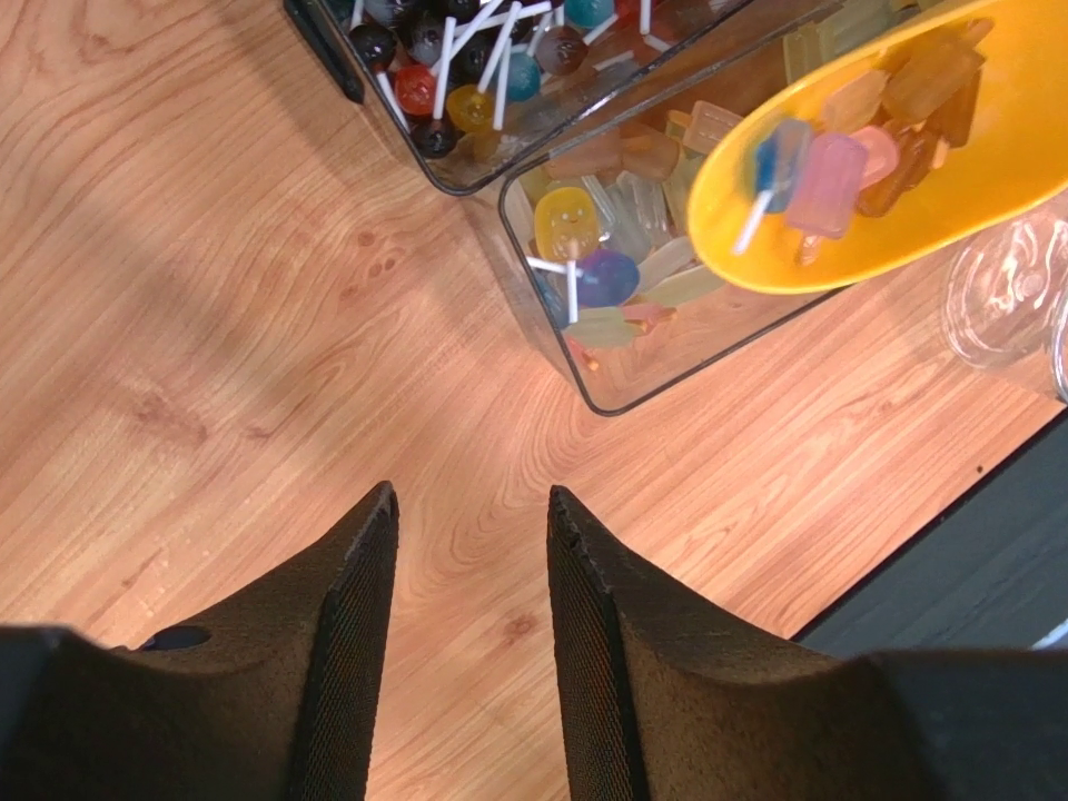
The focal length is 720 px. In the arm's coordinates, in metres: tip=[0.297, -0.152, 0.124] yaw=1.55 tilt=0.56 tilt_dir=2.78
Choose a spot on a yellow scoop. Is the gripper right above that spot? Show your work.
Yellow scoop: pixel (957, 151)
Where the gripper would land: (408, 349)
Gap right in the picture ≈ 0.153 m
Gap up in the picture ≈ 0.068 m
Picture right, in the arm's axes = (cos(yaw), sin(yaw)) = (cos(1.55), sin(1.55)) = (0.021, 1.000)
Picture up, in the arm's axes = (-sin(yaw), cos(yaw)) = (-1.000, 0.021)
Move = gap right × picture right + gap up × picture up = 0.153 × (0.021, 1.000) + 0.068 × (-1.000, 0.021) = (-0.065, 0.154) m
New position = tip + move = (0.297, -0.152) + (-0.065, 0.154) = (0.232, 0.002) m
Length of the move = √((-0.065)² + 0.154²) = 0.167 m
Lined up (within 0.02 m)? 0.167 ≥ 0.02, so no
